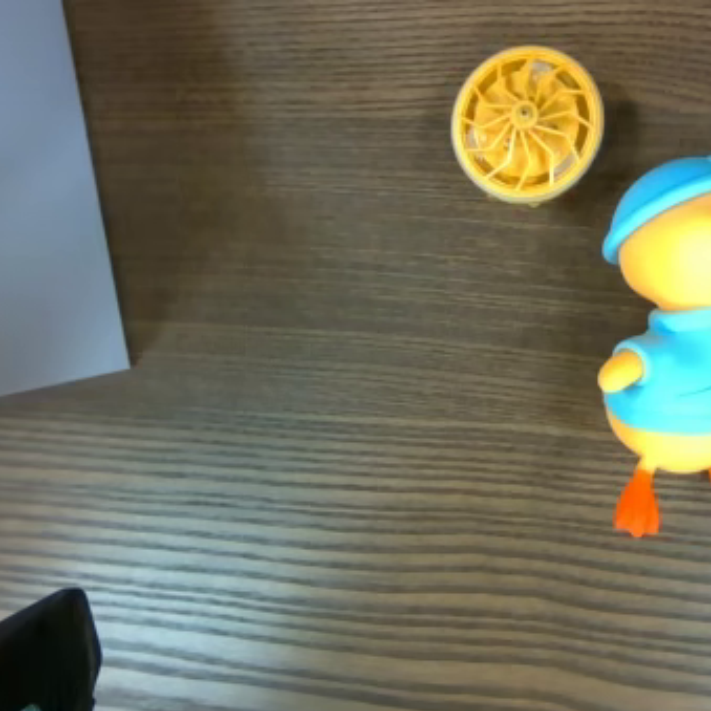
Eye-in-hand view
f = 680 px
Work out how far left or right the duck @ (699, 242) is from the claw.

I'd say 3.1 in to the right.

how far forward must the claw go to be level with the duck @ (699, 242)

Around 5.2 in forward.

